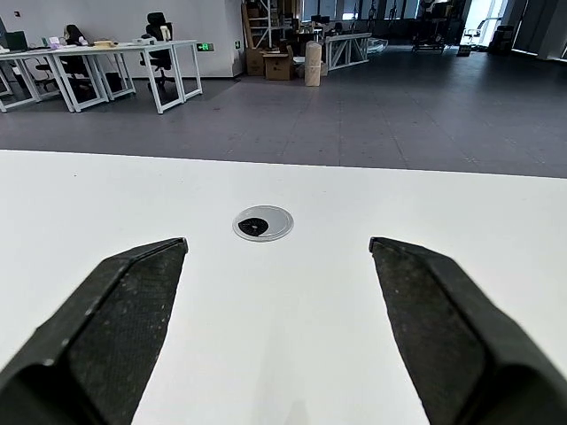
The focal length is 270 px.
Can you tell how far pixel (x=31, y=309) is from the camera? In millimeters, please. Use a full sentence.
Answer:
Pixel (x=31, y=309) sits 195 mm from the camera.
depth of pixel (x=128, y=257)
In millimeters, please. Use a full sentence.
Answer:
The depth of pixel (x=128, y=257) is 71 mm.
Camera-to-pixel (x=450, y=266) range? In millimeters, please. Use a full sentence.
Answer:
Pixel (x=450, y=266) has a depth from the camera of 66 mm.
I'm checking: pixel (x=172, y=300) further than 210 mm from the camera? Answer yes or no.
Answer:
No.
